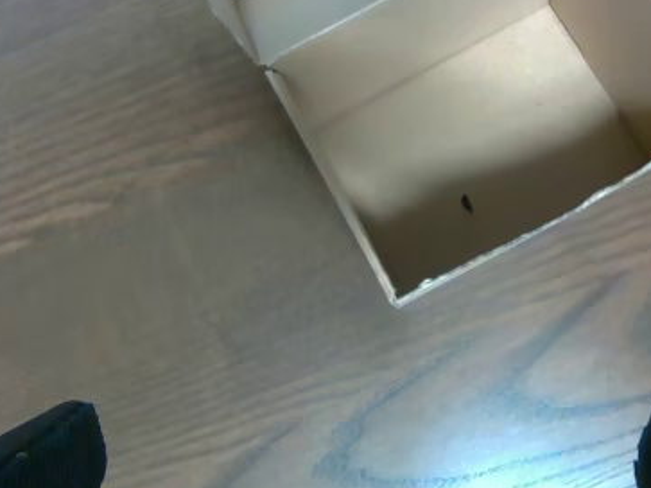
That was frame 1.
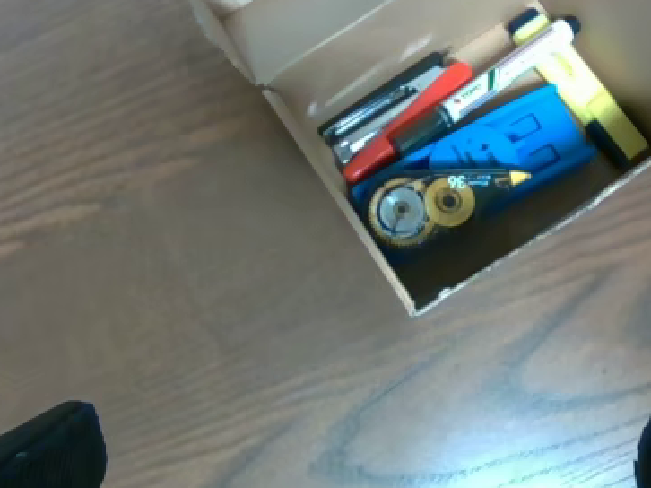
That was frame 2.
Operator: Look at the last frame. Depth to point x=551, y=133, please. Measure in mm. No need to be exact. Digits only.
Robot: 345
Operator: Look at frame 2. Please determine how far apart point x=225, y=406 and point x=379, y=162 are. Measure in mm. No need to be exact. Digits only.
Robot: 181
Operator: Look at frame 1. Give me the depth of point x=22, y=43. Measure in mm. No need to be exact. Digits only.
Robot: 438
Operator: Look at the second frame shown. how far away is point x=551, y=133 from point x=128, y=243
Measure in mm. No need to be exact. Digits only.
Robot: 283
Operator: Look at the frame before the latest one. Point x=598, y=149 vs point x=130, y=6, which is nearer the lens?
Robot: point x=598, y=149
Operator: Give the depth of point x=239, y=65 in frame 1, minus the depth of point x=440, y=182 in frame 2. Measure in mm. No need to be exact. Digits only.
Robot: 79
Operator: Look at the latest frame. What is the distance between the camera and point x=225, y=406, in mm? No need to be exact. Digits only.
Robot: 374
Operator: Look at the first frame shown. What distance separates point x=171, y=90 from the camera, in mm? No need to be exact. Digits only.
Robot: 413
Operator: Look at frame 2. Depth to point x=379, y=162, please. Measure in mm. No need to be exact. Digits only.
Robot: 359
